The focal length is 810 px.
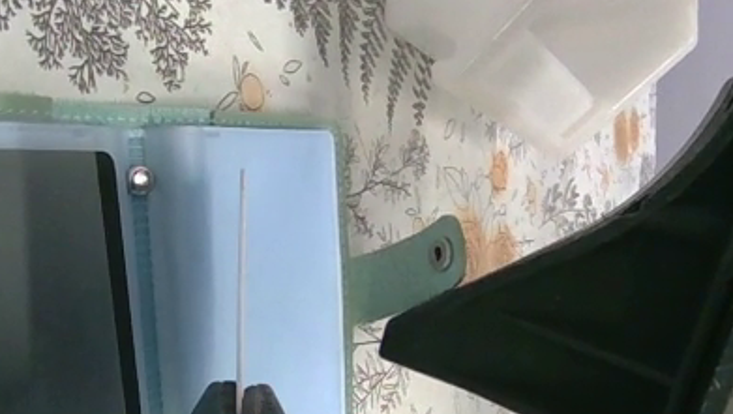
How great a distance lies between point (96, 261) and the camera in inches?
6.05

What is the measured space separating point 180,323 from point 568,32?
21.2 cm

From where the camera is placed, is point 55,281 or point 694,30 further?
point 694,30

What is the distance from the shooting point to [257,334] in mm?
192

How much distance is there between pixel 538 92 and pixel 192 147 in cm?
15.7

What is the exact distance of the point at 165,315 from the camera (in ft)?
0.564

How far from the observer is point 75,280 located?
149mm

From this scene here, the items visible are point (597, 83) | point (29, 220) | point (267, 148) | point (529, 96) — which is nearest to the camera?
point (29, 220)

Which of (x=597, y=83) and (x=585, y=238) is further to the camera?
(x=597, y=83)

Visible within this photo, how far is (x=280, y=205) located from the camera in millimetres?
202

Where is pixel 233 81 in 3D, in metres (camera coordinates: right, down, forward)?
(-0.035, -0.032, 0.210)

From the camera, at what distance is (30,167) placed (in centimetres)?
14.2

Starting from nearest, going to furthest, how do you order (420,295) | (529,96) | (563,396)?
(563,396), (420,295), (529,96)

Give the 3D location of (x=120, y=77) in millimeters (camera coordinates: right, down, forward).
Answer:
(-54, -28, 175)

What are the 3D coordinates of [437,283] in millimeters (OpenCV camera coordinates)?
(21, 24, 256)

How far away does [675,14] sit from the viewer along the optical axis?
0.332m

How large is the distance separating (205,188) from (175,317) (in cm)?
3.0

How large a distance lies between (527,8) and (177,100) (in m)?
0.114

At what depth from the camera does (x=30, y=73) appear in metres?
0.154

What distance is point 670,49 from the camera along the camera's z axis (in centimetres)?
33.5

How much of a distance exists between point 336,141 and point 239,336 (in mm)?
67

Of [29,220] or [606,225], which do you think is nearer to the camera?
[29,220]

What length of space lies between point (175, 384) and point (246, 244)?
1.48 inches
